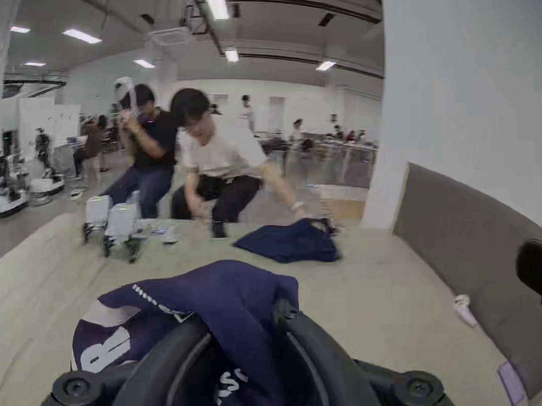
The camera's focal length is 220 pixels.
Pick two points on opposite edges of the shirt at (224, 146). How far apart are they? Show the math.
Real size ≈ 34.8 cm
Endpoints: (223, 178), (225, 116)
Size in pixels = √((225 - 223)² + (178 - 116)²) = 62 px
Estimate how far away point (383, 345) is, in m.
0.406
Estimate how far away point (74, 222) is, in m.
0.930
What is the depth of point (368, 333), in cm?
45.1
